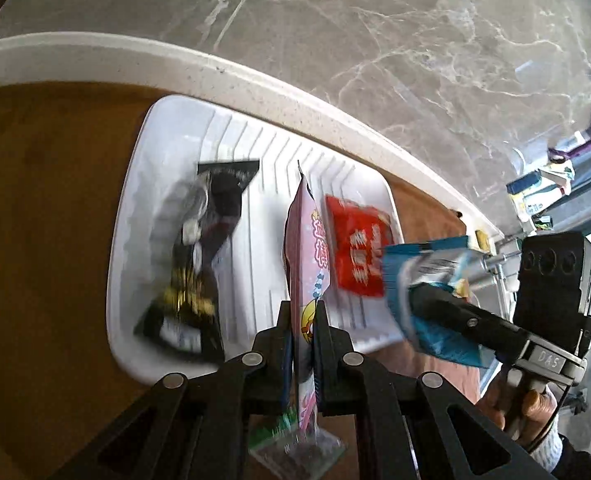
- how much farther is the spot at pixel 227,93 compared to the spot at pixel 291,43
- approx. 26 mm
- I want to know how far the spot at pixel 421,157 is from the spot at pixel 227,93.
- approx. 283 mm
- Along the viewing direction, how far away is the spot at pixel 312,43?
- approx. 163 mm
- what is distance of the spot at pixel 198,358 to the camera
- approx. 120 mm
